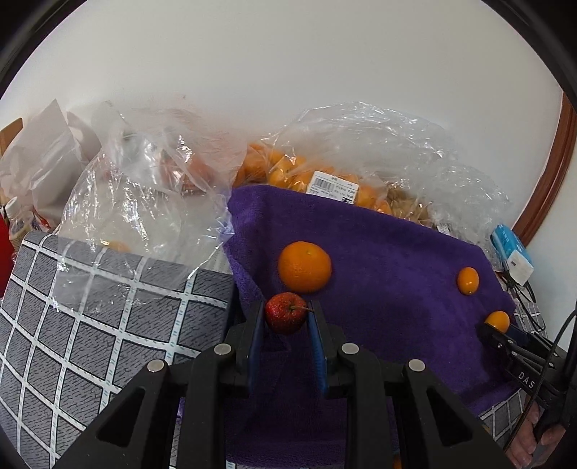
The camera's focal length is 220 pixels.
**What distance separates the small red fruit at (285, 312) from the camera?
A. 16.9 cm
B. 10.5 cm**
B

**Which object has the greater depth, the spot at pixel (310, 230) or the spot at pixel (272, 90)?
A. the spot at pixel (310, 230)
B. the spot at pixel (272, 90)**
B

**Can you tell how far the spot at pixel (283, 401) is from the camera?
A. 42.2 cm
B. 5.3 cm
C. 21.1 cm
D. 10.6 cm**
D

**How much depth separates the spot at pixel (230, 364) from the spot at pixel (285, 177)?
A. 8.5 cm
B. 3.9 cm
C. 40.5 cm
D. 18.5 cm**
D

